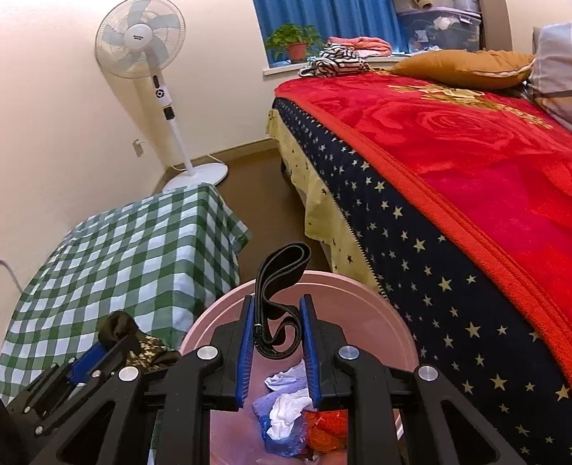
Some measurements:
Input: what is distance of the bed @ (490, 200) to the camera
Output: 0.155 metres
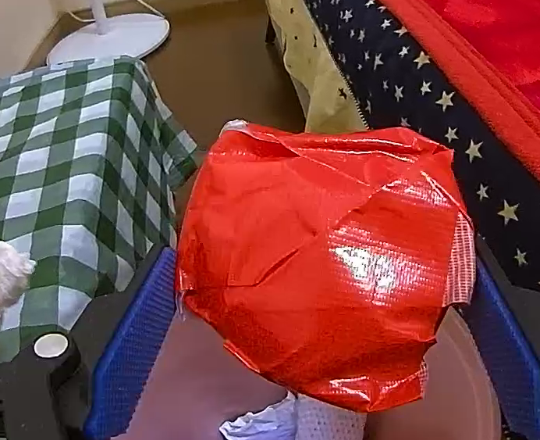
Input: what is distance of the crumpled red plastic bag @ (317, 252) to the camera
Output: 0.104 metres
